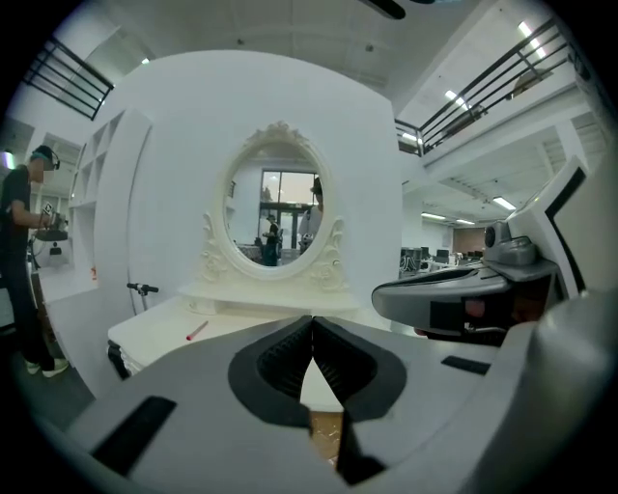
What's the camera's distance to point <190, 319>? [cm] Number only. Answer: 41.9
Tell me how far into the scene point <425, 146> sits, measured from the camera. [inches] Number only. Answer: 85.2
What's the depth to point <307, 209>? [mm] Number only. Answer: 629
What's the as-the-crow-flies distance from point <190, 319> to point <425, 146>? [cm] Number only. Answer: 401.6
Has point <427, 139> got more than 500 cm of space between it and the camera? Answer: No
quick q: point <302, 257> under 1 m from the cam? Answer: Yes
